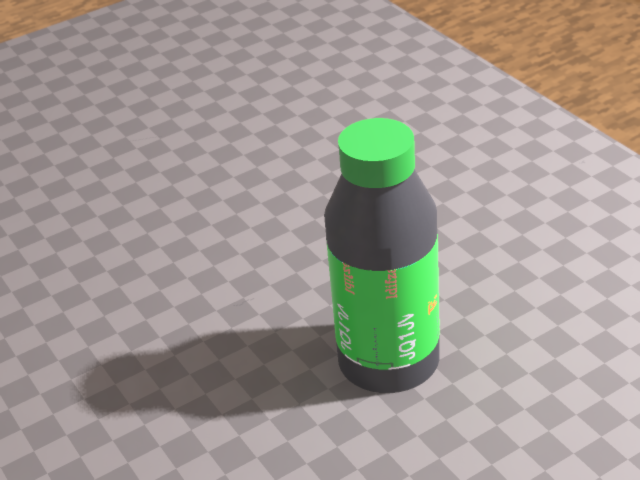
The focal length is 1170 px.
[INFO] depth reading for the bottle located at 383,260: 46.9 cm
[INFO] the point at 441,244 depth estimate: 59.4 cm
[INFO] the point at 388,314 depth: 48.7 cm
